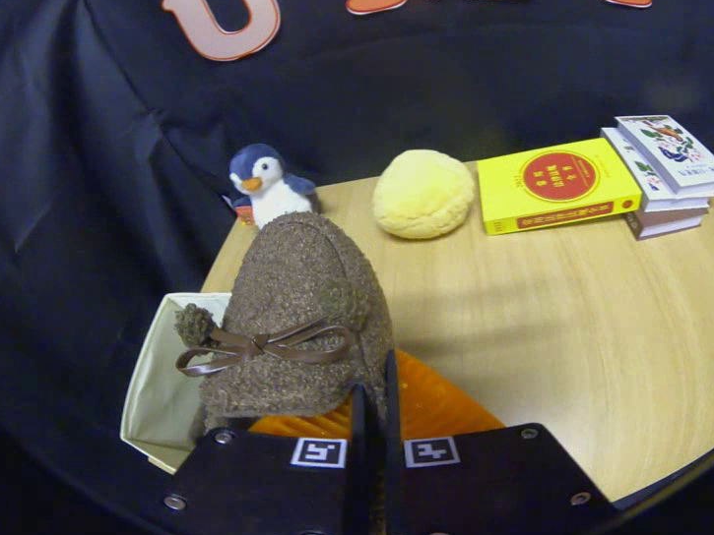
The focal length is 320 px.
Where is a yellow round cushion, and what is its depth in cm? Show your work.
Location: (423, 193)
Endpoints: (372, 195), (476, 195)
Size in pixels = 476 - 372 = 104 px
Physical size ~ 16.4 cm
Depth = focal length * physical size / size in pixels = 320 * 16.4 / 104 = 50.5 cm
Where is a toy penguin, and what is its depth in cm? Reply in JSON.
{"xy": [267, 185], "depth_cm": 54.5}
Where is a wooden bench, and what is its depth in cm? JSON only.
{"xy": [624, 327], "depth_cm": 31.2}
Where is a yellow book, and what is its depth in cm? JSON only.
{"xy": [555, 185], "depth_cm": 47.2}
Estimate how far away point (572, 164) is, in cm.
48.7
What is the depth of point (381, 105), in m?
0.659
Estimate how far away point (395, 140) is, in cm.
72.3
